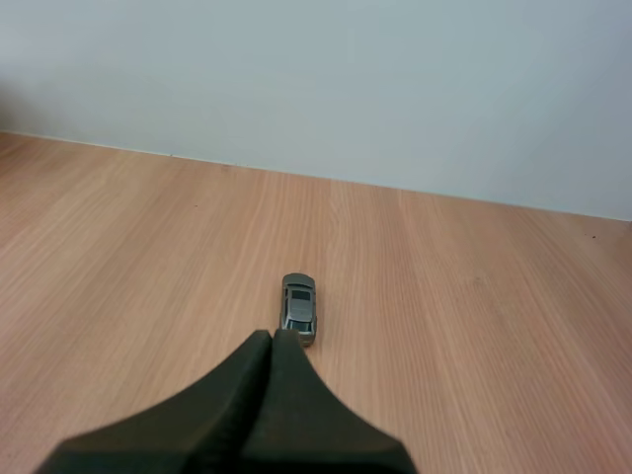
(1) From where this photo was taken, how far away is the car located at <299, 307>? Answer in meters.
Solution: 0.272 meters.
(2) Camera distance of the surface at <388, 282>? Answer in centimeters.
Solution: 34.1 centimeters.
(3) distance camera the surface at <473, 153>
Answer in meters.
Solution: 0.463 meters.
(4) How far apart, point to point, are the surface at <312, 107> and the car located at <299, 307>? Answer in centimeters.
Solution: 26.0 centimeters.
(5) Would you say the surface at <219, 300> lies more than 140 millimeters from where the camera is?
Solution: Yes.
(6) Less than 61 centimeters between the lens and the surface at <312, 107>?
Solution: Yes.
